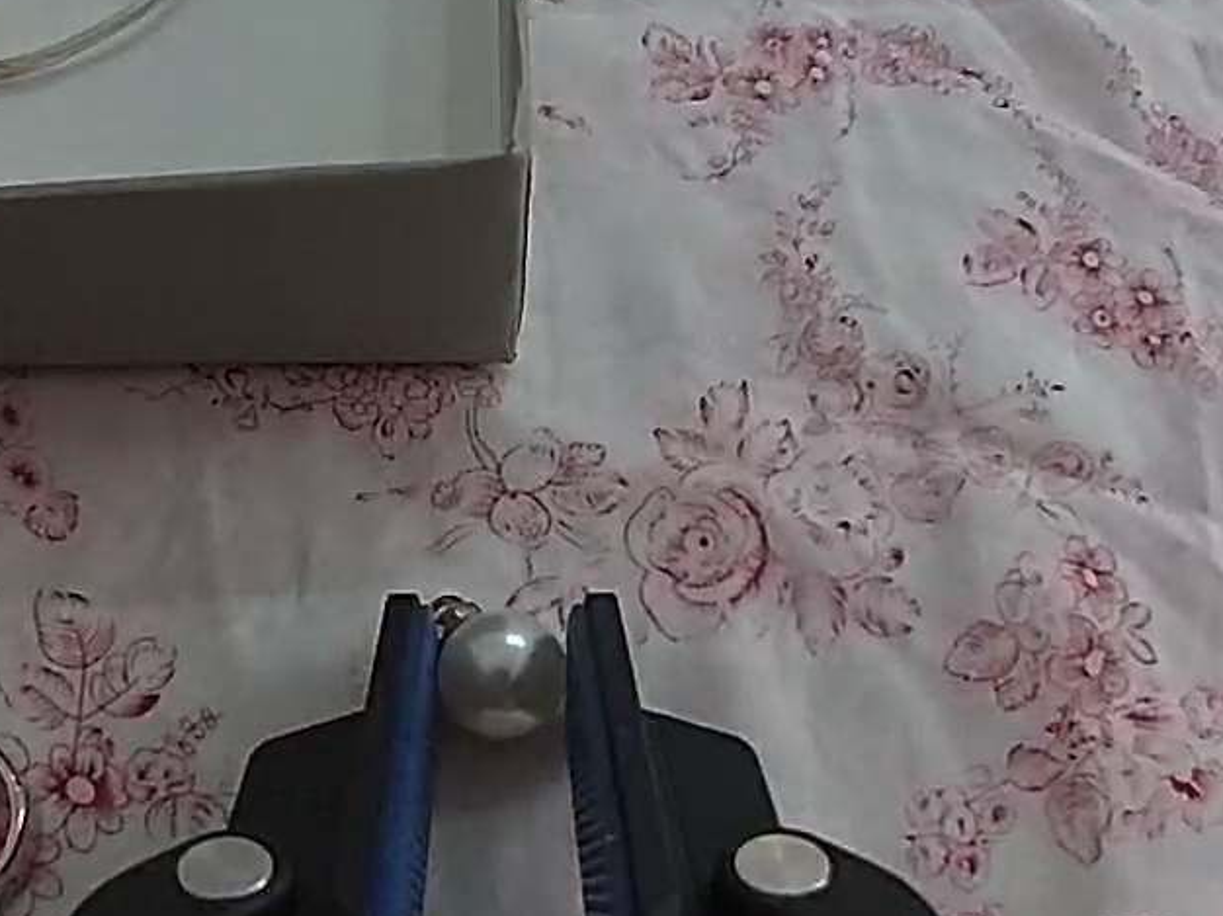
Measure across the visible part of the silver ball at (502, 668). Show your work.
Actual size ≈ 1.4 cm
Edge pixels: (502, 608), (502, 739)
Size in the image = 739 - 608 = 131 px
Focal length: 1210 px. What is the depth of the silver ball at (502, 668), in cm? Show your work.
Distance = focal length · actual size / size in the image = 1210 · 1.4 / 131 = 12.9 cm
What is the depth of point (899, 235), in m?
0.175
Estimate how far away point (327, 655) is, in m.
0.131
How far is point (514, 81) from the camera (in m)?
0.143
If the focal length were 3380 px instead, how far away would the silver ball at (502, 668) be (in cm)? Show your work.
Distance = focal length · actual size / size in the image = 3380 · 1.4 / 131 = 36.1 cm
